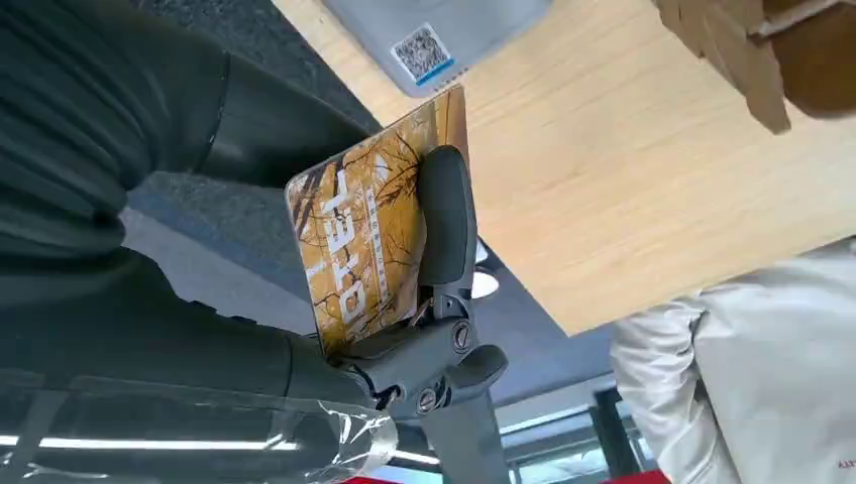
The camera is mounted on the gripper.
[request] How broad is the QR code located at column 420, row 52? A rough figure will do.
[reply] 2 cm
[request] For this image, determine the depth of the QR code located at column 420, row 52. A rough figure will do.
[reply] 21 cm
